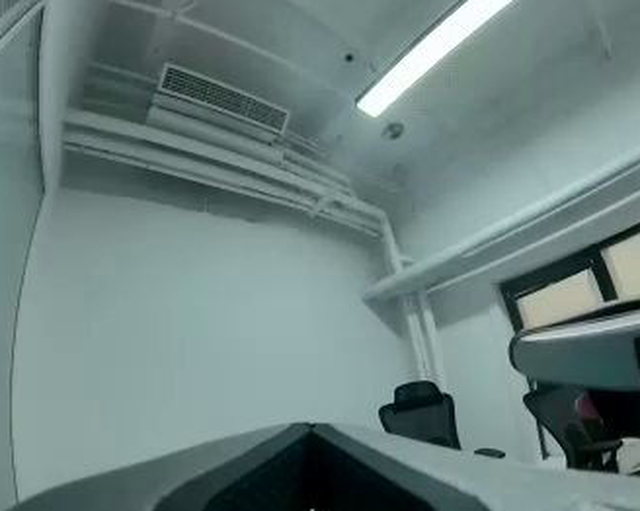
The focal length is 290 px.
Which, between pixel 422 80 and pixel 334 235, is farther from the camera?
pixel 334 235

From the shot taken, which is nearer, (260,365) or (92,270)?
(92,270)

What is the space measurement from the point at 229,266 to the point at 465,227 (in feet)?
6.835

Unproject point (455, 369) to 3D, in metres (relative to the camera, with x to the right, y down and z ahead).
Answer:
(1.290, 1.060, 2.531)

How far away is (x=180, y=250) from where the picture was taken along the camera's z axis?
1975 millimetres

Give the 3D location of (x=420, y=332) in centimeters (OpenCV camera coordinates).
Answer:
(97.6, 73.6, 271.4)

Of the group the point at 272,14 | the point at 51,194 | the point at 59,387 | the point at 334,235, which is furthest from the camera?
the point at 334,235

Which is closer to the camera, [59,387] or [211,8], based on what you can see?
[59,387]

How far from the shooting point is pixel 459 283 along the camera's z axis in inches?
106.72

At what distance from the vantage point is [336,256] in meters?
2.947

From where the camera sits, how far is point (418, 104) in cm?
242.9

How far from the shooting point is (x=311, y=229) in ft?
9.533

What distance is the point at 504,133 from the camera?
241.1 cm

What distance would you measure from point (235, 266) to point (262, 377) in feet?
2.809

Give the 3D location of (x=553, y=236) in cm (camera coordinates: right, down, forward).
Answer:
(185.9, -17.3, 202.9)

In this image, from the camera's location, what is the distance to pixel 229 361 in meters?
1.823

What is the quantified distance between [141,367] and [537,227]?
2948 mm

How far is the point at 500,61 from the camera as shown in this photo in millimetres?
2071

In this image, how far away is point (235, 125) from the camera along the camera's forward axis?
186.8cm

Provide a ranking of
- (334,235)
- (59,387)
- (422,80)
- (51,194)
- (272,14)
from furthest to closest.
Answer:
1. (334,235)
2. (422,80)
3. (272,14)
4. (51,194)
5. (59,387)

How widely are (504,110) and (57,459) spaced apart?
13.515ft

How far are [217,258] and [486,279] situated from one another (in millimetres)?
2353

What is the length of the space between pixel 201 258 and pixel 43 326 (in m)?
1.123
